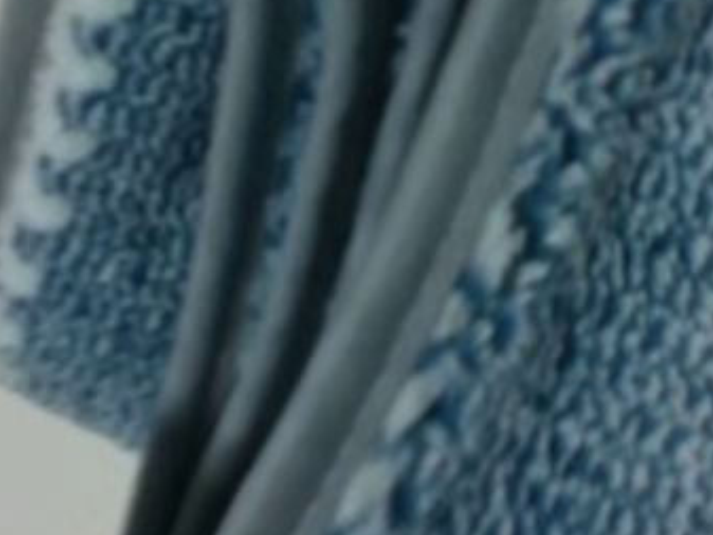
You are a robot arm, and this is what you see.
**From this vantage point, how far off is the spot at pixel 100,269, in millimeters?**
153 mm

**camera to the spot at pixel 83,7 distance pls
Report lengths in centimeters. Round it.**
14 cm

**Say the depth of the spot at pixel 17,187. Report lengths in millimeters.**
152 mm

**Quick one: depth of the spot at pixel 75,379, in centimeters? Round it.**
16 cm

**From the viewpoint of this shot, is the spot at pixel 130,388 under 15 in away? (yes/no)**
yes

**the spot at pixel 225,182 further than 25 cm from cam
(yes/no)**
no

